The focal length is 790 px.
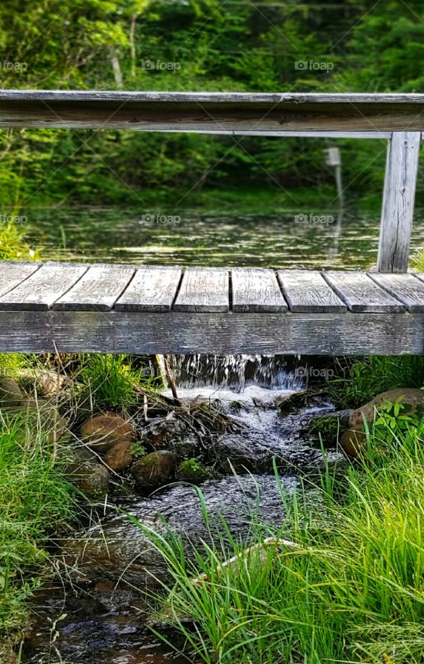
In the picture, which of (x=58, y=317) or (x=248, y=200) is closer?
(x=58, y=317)

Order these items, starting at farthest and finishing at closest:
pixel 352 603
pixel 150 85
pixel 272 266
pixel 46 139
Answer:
pixel 150 85
pixel 46 139
pixel 272 266
pixel 352 603

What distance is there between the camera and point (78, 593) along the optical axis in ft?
9.03

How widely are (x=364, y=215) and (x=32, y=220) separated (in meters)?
4.67

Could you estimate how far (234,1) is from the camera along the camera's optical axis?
15340 mm

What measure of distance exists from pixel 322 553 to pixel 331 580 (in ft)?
0.33

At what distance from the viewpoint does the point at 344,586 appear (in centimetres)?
205

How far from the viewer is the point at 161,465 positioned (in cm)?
367

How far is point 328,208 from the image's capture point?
12.9 metres

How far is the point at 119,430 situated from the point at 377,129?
180cm

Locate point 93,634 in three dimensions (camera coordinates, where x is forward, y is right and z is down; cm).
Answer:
(255, -38, 97)

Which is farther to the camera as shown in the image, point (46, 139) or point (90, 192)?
point (90, 192)

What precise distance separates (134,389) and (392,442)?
1.51m

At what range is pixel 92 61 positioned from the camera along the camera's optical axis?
13.2 metres

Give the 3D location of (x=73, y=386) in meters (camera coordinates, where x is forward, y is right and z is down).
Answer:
(3.94, -0.69, 0.27)

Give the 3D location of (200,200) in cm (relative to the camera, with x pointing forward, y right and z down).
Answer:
(1384, -21, -231)

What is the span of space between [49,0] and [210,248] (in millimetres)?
7929

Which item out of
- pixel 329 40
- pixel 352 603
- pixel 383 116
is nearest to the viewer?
pixel 352 603

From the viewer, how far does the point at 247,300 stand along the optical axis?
327cm

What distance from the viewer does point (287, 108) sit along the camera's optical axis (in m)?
3.06

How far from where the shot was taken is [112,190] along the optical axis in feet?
44.4

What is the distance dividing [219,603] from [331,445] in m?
1.83

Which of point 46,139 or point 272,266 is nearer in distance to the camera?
point 272,266
